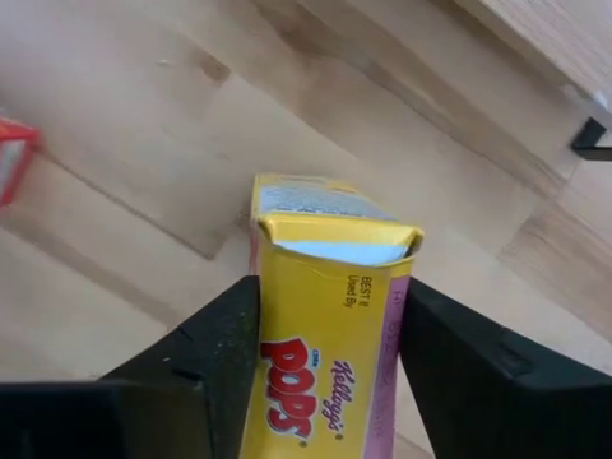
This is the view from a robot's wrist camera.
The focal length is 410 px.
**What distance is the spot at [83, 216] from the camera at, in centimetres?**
21.0

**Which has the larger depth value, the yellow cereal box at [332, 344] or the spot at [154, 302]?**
spot at [154, 302]

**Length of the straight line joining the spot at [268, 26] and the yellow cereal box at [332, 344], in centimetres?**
16.5

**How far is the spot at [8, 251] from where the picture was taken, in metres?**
0.211

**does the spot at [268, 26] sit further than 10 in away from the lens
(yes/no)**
no

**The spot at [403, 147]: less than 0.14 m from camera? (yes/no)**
no

